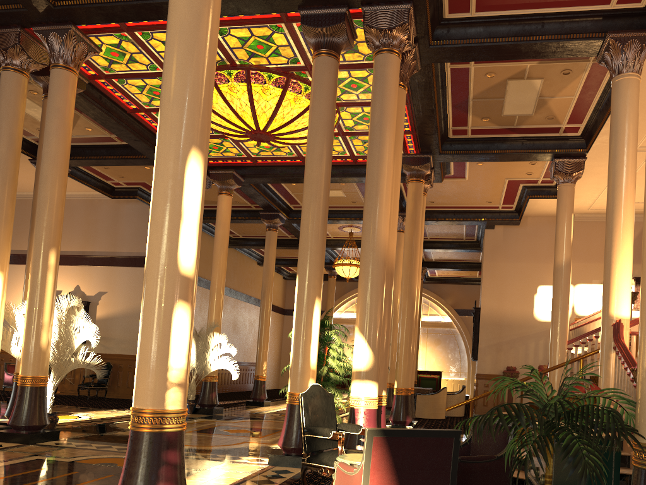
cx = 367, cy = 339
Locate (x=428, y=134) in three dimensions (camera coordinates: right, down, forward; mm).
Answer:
(1163, -4008, 10708)

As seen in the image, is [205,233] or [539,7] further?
[205,233]

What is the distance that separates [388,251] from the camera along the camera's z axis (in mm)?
7748

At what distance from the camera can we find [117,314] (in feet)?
55.0

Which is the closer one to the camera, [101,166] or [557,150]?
[557,150]

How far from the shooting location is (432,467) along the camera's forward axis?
340 cm

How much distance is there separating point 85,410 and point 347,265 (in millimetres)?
9547

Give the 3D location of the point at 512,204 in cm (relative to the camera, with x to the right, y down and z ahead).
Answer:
(415, -388, 1574)

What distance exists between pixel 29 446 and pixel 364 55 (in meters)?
7.46

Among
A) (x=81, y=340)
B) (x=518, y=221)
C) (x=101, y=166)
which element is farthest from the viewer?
(x=518, y=221)

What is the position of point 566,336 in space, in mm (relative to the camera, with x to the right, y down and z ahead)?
(4153, -84, 11391)

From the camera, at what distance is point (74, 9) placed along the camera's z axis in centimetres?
742

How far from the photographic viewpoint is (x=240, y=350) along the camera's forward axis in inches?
959

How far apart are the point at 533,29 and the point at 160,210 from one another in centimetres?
633

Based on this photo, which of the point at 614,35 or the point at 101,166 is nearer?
the point at 614,35

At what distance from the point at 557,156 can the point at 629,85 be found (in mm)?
4172

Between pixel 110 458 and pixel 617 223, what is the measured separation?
7.10m

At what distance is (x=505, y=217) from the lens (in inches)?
643

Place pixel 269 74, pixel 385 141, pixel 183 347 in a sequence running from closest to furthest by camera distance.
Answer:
1. pixel 183 347
2. pixel 385 141
3. pixel 269 74

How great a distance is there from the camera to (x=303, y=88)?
31.0 feet

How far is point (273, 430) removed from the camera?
10589 mm

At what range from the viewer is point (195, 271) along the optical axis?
3787 mm

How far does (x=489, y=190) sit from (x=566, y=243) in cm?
383
